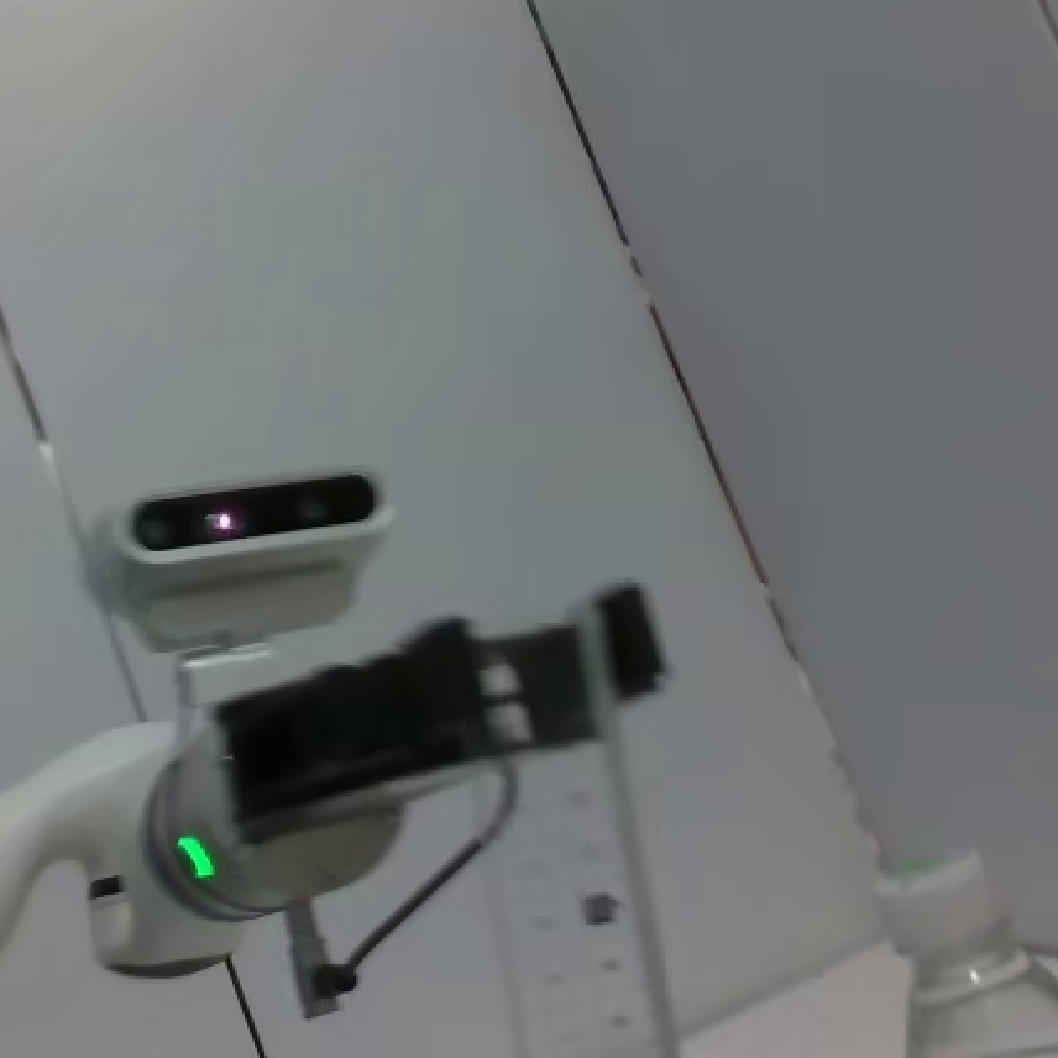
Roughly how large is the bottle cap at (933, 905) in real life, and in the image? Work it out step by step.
Actual size ≈ 3.1 cm
Edges: (885, 922), (990, 887)
Size in the image = sqrt((990 - 885)^2 + (922 - 887)^2) = 111 px
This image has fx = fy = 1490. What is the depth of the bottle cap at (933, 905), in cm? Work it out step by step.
Depth = focal length * actual size / size in the image = 1490 * 3.1 / 111 = 41.6 cm
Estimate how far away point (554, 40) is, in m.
1.000
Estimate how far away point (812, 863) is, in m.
0.948
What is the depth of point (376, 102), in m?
0.981
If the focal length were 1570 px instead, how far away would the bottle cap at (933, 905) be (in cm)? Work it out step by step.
Depth = focal length * actual size / size in the image = 1570 * 3.1 / 111 = 43.8 cm
